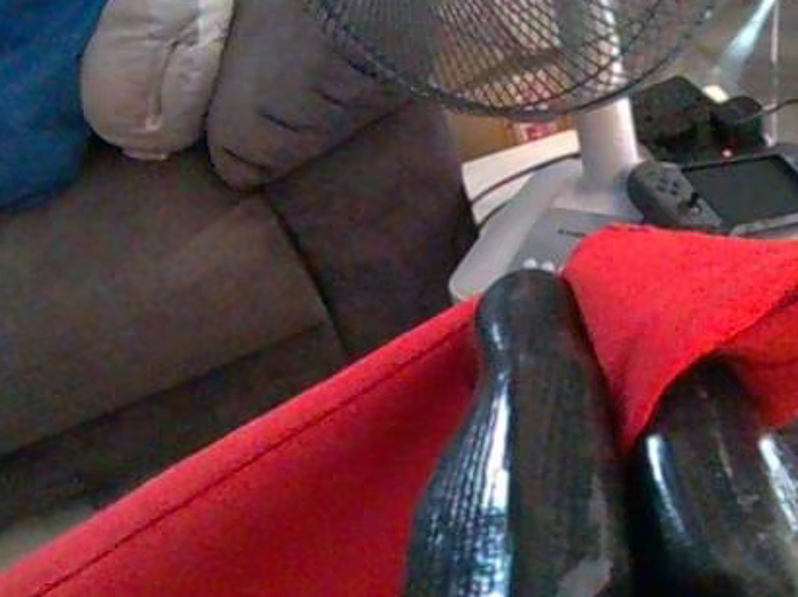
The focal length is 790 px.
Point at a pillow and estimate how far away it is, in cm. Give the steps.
Location: (158, 43)
Endpoints: (97, 26), (218, 58)
Apparent span = √((218 − 97)² + (58 − 26)²) = 125 px
Physical span ≈ 11.9 cm
Depth = focal length × physical span ÷ apparent span = 790 × 11.9 ÷ 125 = 75.2 cm
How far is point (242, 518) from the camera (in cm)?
9.6
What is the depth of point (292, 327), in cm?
89.6
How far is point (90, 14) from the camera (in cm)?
78.3
